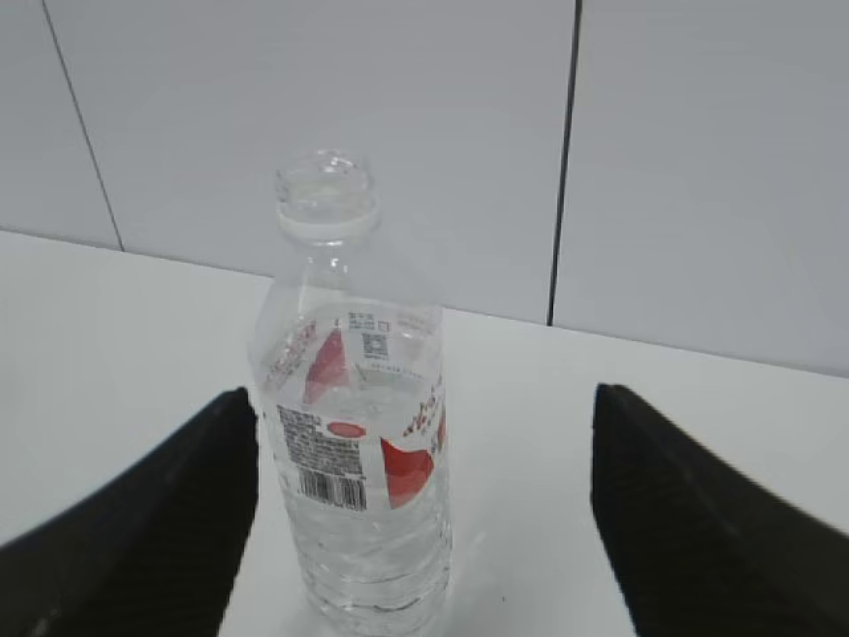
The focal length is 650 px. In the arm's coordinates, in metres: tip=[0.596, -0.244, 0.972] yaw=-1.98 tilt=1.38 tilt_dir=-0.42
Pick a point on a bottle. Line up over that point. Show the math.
Bottle: at (352, 412)
Where the gripper would land: below the picture
Gap right in the picture ≈ -0.016 m
Gap up in the picture ≈ 0.068 m
Picture right, in the arm's axes = (cos(yaw), sin(yaw)) = (cos(-1.98), sin(-1.98)) = (-0.398, -0.917)
Picture up, in the arm's axes = (-sin(yaw), cos(yaw)) = (0.917, -0.398)
Move = gap right · picture right + gap up · picture up = -0.016 · (-0.398, -0.917) + 0.068 · (0.917, -0.398) = (0.069, -0.012) m
Goal = tip + move = (0.596, -0.244) + (0.069, -0.012) = (0.665, -0.256) m
Distance to move = √(0.069² + (-0.012)²) = 0.070 m
Already lined up (within 0.02 m)? 0.070 ≥ 0.02, so no
